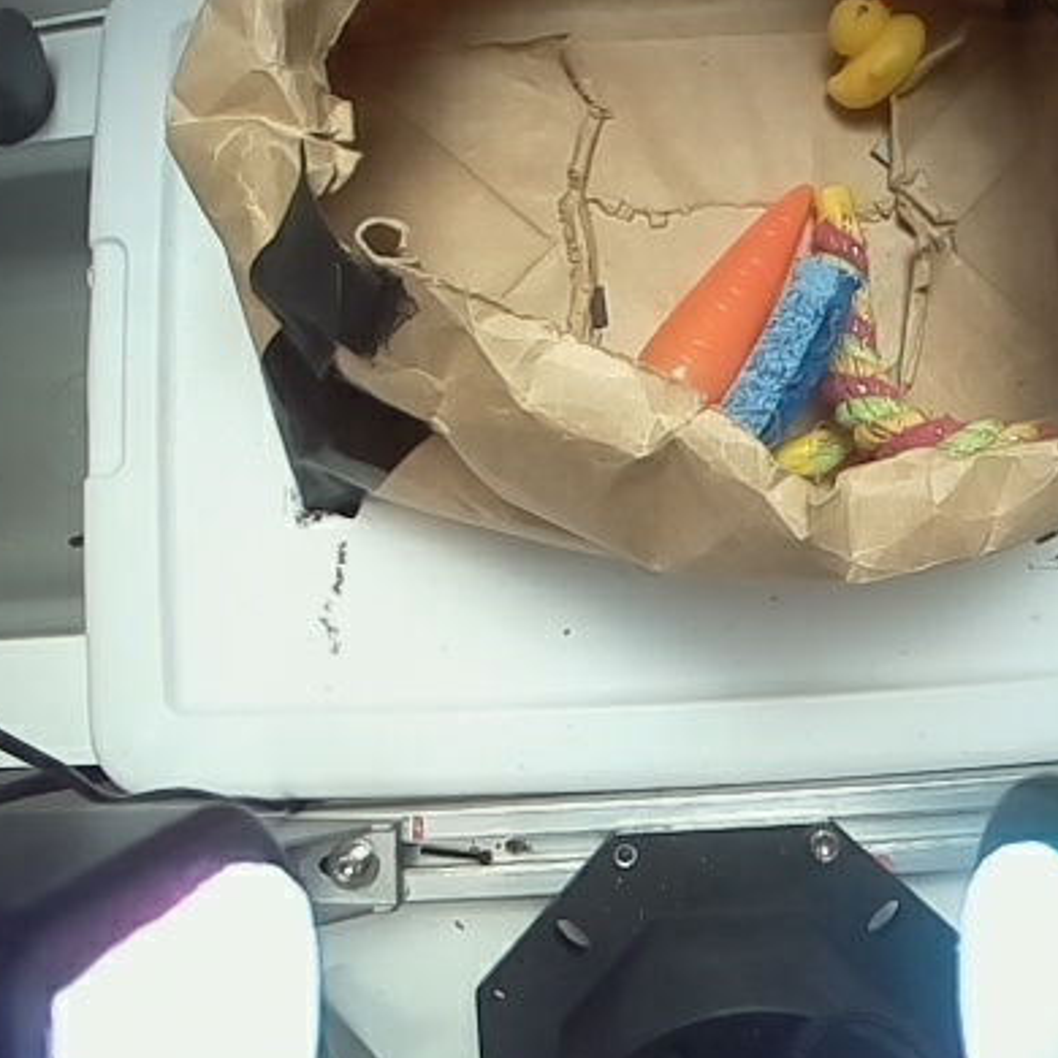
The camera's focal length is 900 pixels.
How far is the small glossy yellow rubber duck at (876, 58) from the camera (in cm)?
27.9
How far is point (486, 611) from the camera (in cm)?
29.1
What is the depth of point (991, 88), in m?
0.301
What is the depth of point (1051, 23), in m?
0.286
